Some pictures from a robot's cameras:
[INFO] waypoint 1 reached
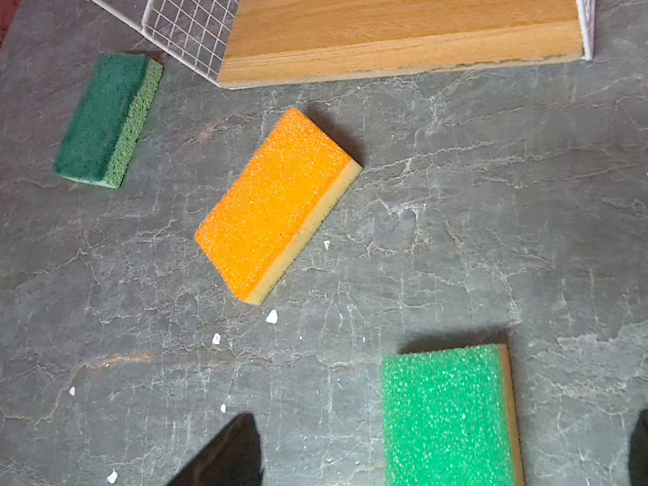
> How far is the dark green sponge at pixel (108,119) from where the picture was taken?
~45.5 centimeters
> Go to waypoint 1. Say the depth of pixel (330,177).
~30.6 centimeters
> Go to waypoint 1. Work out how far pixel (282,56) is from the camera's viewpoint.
~36.0 centimeters
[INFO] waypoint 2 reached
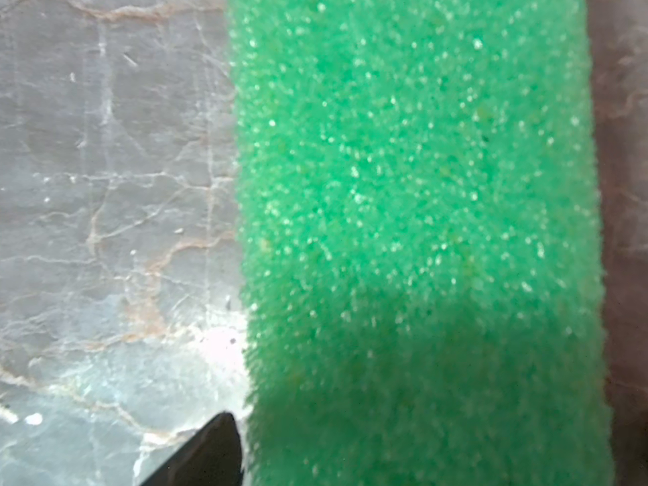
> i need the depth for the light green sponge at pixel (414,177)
~8.0 centimeters
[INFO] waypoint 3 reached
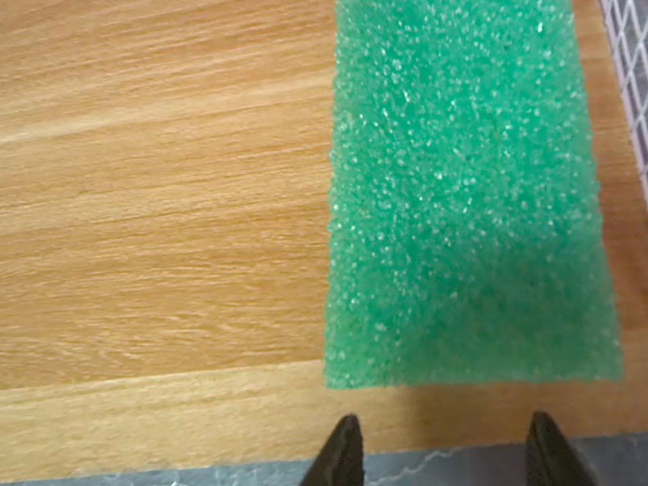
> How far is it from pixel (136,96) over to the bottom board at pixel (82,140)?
~2.3 centimeters
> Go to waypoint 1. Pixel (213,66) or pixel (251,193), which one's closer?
pixel (251,193)
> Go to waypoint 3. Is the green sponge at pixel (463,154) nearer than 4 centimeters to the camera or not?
nope
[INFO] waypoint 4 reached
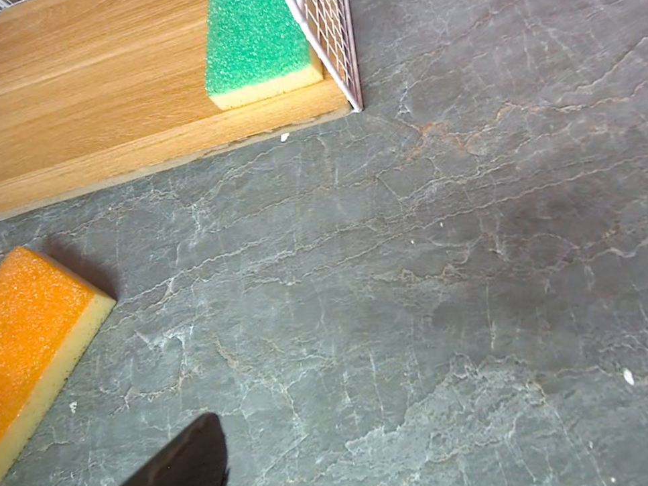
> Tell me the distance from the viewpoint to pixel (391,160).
~26.5 centimeters
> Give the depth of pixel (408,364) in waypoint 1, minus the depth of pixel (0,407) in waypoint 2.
10.6 centimeters
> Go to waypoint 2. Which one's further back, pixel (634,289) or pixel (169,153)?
pixel (169,153)
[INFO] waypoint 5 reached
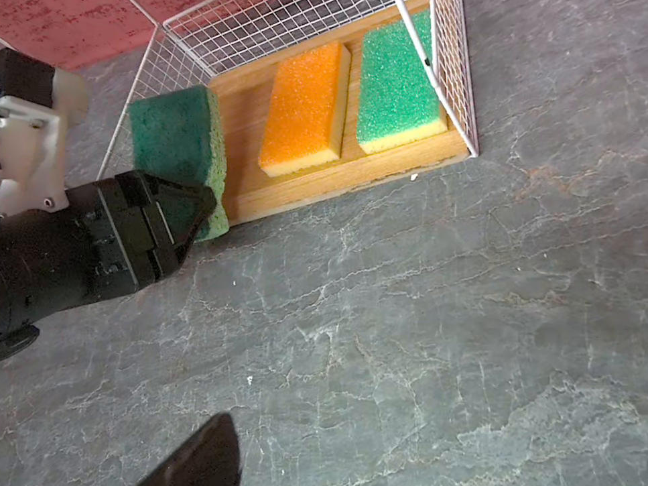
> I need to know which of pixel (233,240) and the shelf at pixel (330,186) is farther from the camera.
pixel (233,240)
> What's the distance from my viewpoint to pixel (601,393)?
~22.1 centimeters
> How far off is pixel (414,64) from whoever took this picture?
~34.2 centimeters
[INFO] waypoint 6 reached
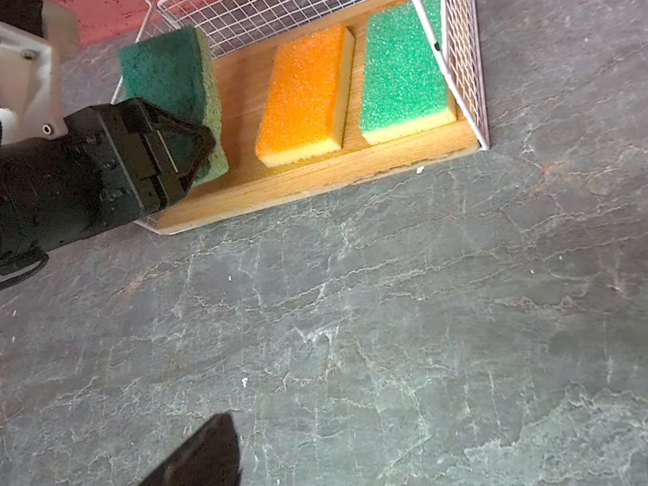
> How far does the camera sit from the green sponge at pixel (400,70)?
~32.2 centimeters
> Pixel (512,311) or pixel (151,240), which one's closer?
pixel (512,311)
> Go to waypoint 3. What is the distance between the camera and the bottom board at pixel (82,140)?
~17.7 centimeters
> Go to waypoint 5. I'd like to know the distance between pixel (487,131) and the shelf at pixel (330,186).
~13.0 centimeters
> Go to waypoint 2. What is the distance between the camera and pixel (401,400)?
~8.5 centimeters
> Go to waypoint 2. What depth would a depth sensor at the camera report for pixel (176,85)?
~11.9 centimeters
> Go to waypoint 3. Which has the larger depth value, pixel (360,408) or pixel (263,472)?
pixel (263,472)
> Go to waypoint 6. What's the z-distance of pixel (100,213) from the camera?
~31.6 centimeters
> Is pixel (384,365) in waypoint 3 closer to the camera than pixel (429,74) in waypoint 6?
yep
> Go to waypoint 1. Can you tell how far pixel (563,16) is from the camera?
~23.5 centimeters
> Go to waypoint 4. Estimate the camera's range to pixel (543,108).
~23.4 centimeters
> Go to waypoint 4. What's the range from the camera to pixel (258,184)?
~29.8 centimeters
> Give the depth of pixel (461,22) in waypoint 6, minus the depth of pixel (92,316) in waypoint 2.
17.3 centimeters
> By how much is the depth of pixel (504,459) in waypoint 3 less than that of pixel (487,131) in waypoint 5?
19.7 centimeters
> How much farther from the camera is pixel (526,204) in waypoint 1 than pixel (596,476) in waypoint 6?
4.5 centimeters
